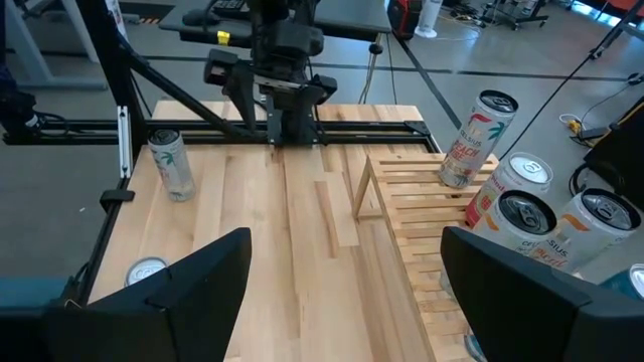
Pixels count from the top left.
### Test item: indicate whether the red-and-white can at column 495, row 107 is located left or right of the gripper.
[a] left
[b] right
[b]

### Compute the lateral displacement of the black-topped can at column 517, row 222 from the center of the fingertips.
[a] left: 17.5cm
[b] right: 17.5cm
[b]

### I need the approach-axis distance from the fingertips to the red-and-white can at column 495, row 107.
[a] 68.2cm
[b] 35.8cm
[b]

